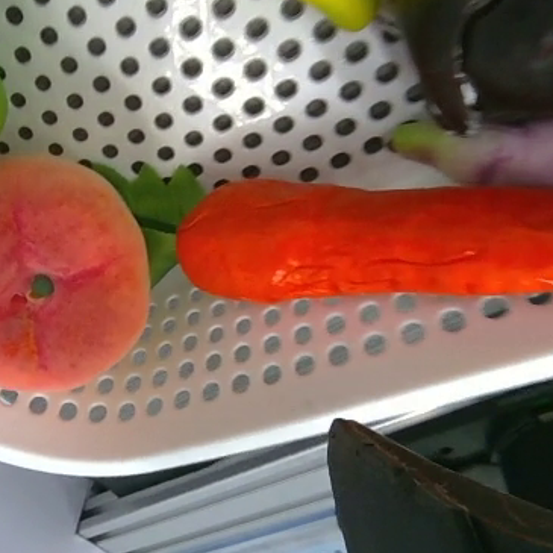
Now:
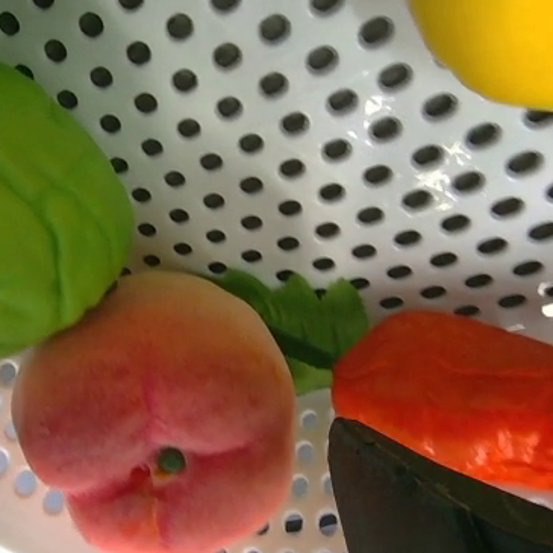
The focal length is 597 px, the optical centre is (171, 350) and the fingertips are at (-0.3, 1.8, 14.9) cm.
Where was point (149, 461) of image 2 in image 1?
[24, 287]
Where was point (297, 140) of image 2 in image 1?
[130, 40]
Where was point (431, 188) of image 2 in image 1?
[231, 76]
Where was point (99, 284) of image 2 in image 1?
out of view
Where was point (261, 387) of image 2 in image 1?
[108, 217]
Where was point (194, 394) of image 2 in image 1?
[54, 216]
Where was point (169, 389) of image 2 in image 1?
[34, 212]
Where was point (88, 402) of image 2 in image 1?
out of view
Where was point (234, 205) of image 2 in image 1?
[90, 103]
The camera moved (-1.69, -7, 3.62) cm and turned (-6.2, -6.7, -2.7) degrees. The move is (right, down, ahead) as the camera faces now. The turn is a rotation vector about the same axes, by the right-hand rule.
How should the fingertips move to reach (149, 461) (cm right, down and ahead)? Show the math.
Same point in image 1: (24, 287)
Lens distortion: small
Without the rotation = (24, 287) rotated by (6.2, 6.7, 2.7) degrees = (99, 217)
Disparity in y = 217 − 461 = -244 px
Pixels from centre = 217 − 350 = -133 px
Depth = (focal length × move down − pixels from centre × move ahead) / disparity = (597 × (-7) − (-133) × 3.62) / (-244) = (-4179 − (-481.46)) / (-244) = -3697.54 / (-244) = 15.2 cm
Right of the camera = (x − centre x) × depth / focal length = (149 − 171) × 15.2 / 597 = -0.6 cm
Down from the camera = (y − centre y) × depth / focal length = (461 − 350) × 15.2 / 597 = 2.8 cm
From the fingertips = (right, down, depth) − fingertips = (-0.6, 2.8, 15.2) − (-0.3, 1.8, 14.9) = (-0.3, 1.0, 0.3) cm
Would closing now pinch that exact spot? yes
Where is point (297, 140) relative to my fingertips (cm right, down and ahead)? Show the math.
Same point in image 1: (130, 40)
Lens distortion: small
Without the rotation = (130, 40) rotated by (6.2, 6.7, 2.7) degrees = (217, -47)
Disparity in y = -47 − 140 = -187 px
Pixels from centre = -47 − 350 = -397 px
Depth = (focal length × move down − pixels from centre × move ahead) / disparity = (597 × (-7) − (-397) × 3.62) / (-187) = (-4179 − (-1437.14)) / (-187) = -2741.86 / (-187) = 14.7 cm
Right of the camera = (x − centre x) × depth / focal length = (297 − 171) × 14.7 / 597 = 3.1 cm
Down from the camera = (y − centre y) × depth / focal length = (140 − 350) × 14.7 / 597 = -5.2 cm
From the fingertips = (right, down, depth) − fingertips = (3.1, -5.2, 14.7) − (-0.3, 1.8, 14.9) = (3.4, -7.0, -0.2) cm
Would closing now pinch that exact spot? no
